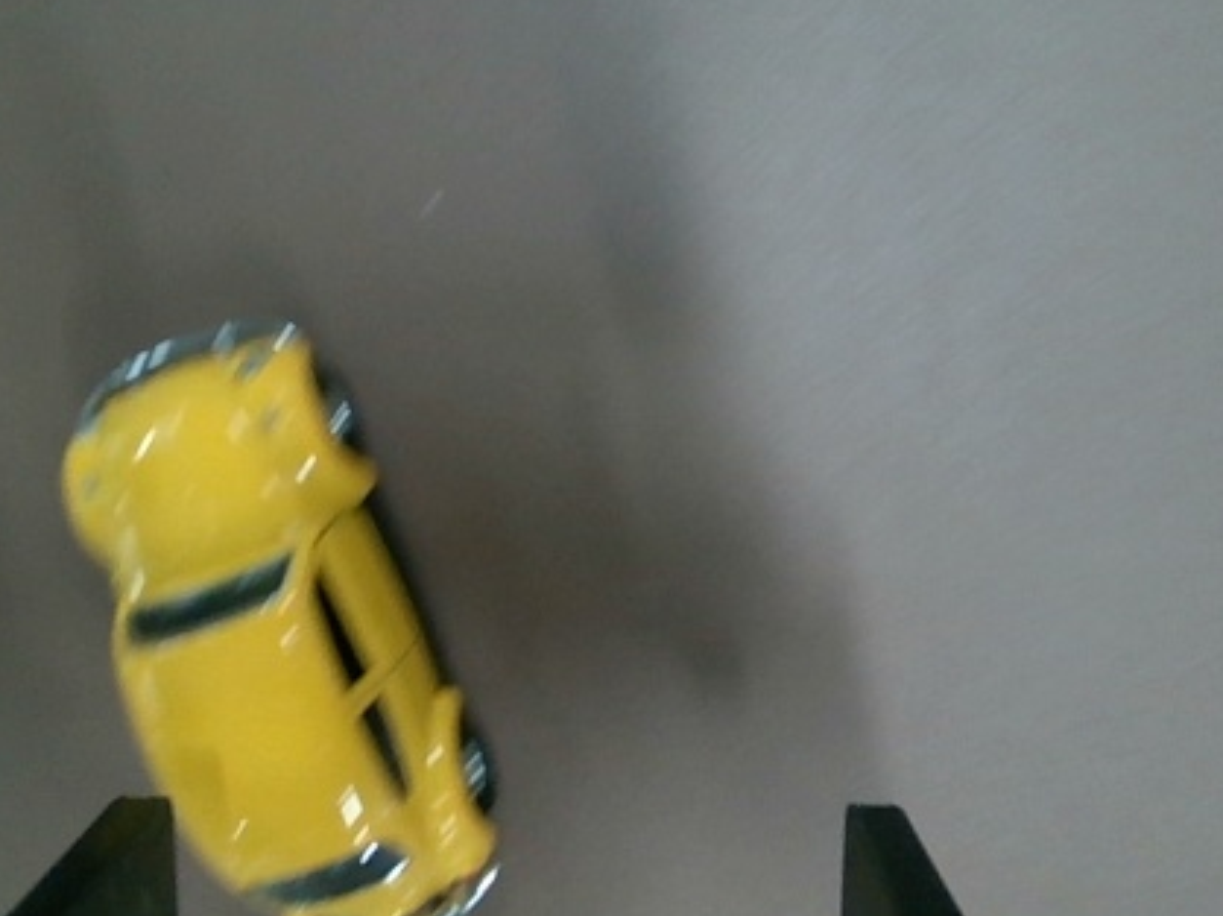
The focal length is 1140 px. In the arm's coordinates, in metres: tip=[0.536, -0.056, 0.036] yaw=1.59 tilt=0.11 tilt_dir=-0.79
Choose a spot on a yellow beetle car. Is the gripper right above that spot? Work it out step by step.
Yellow beetle car: at (320, 759)
Spot straight below the gripper: (549, 694)
Gap right in the picture ≈ -0.032 m
Gap up in the picture ≈ 0.003 m
Picture right, in the arm's axes = (cos(yaw), sin(yaw)) = (cos(1.59), sin(1.59)) = (-0.019, 1.000)
Picture up, in the arm's axes = (-sin(yaw), cos(yaw)) = (-1.000, -0.019)
Move = gap right × picture right + gap up × picture up = -0.032 × (-0.019, 1.000) + 0.003 × (-1.000, -0.019) = (-0.002, -0.032) m
Target = tip + move = (0.536, -0.056) + (-0.002, -0.032) = (0.534, -0.088) m
Distance to move = √((-0.002)² + (-0.032)²) = 0.032 m
Lined up (within 0.02 m)? 0.032 ≥ 0.02, so no
